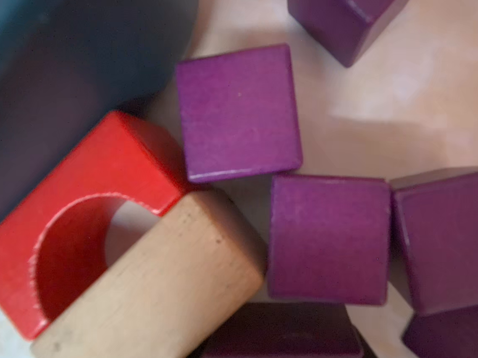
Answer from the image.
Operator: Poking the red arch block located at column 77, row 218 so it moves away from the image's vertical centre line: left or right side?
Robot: right
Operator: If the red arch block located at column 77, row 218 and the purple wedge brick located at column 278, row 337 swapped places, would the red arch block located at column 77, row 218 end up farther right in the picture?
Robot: yes
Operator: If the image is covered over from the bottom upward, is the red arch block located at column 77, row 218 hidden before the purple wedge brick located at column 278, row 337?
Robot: no
